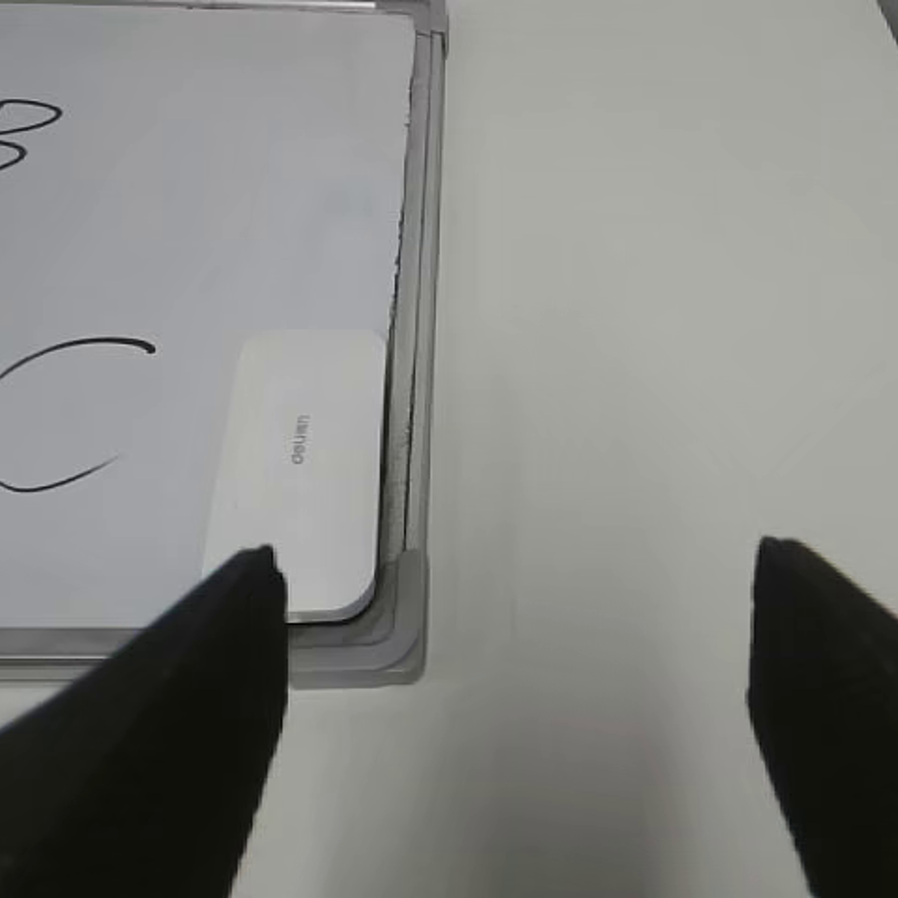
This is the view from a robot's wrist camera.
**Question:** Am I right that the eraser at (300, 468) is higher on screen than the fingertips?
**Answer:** Yes

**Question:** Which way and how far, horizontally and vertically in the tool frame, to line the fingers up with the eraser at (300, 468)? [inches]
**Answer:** Left by 3 in, down by 4 in

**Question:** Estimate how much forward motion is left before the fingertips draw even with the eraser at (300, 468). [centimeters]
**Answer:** 21 cm

